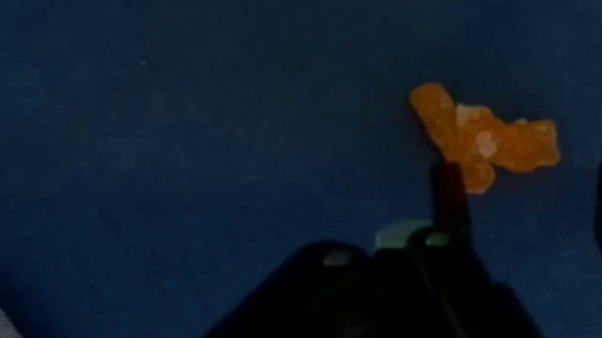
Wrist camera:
distance camera to pixel (x=190, y=260) = 204 mm
measured depth of pixel (x=132, y=252) = 207 mm
farther item, pixel (x=144, y=279) vs pixel (x=368, y=121) = pixel (x=144, y=279)
pixel (x=182, y=293) depth beyond pixel (x=567, y=257) = 28 mm
camera-to-pixel (x=176, y=184) distance = 197 mm
